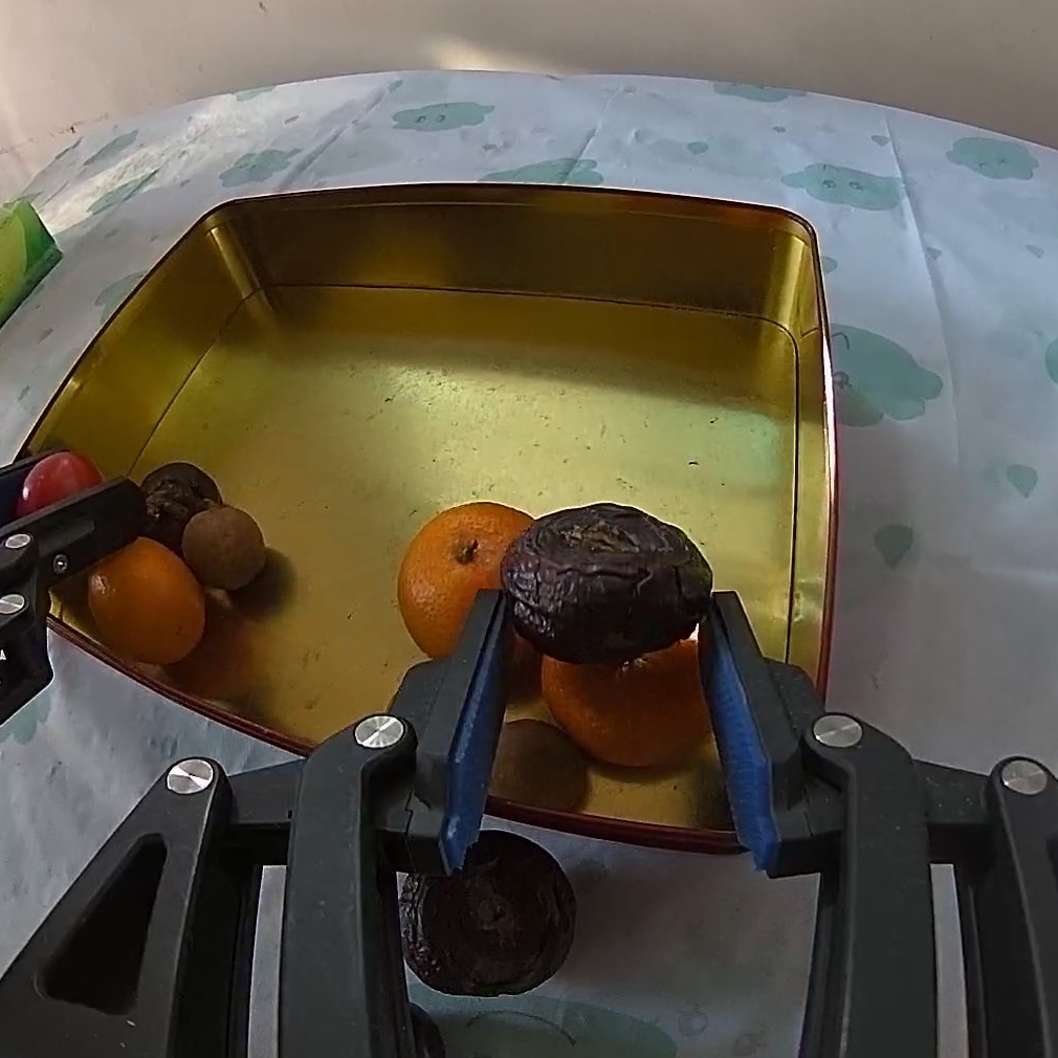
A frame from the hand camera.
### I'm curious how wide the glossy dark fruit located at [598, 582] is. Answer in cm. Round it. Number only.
3

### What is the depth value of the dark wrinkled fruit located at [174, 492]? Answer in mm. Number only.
168

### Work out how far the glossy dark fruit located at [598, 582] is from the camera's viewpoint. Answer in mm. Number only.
106

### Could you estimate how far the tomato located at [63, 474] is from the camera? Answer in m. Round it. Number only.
0.13

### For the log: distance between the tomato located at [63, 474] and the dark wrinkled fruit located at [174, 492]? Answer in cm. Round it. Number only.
4

